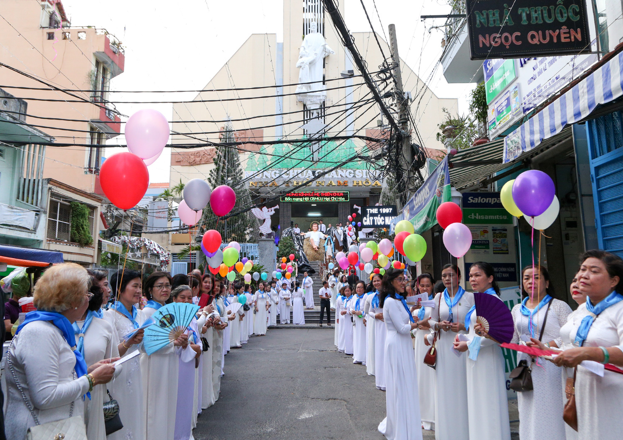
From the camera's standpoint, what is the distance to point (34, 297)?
2461 mm

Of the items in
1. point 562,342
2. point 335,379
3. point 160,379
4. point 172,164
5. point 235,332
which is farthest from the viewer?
point 172,164

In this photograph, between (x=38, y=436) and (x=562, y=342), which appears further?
(x=562, y=342)

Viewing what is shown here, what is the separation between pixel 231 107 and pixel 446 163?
28711 mm

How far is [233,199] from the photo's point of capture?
650cm

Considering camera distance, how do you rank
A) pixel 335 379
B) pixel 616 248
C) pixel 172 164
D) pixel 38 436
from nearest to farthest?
pixel 38 436
pixel 616 248
pixel 335 379
pixel 172 164

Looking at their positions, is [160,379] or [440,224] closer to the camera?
[160,379]

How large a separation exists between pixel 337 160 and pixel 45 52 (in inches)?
646

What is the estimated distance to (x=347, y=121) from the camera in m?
32.4

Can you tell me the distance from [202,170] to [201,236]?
18021mm

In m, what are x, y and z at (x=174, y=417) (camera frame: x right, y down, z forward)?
(-1.34, 1.93, 4.25)

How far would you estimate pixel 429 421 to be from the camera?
17.7 feet

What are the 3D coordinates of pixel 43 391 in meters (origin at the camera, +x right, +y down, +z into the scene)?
(-1.36, 0.87, 2.20)

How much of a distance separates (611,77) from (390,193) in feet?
44.2

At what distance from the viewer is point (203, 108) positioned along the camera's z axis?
109 feet

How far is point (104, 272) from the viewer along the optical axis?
163 inches

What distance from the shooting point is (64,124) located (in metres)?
20.6

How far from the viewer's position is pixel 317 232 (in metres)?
29.1

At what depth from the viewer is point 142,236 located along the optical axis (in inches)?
1179

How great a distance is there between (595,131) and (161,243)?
29879mm

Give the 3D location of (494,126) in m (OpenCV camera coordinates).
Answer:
(3.94, -2.00, 9.30)

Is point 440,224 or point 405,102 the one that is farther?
point 405,102

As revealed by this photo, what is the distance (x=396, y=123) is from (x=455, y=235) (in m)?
5.62
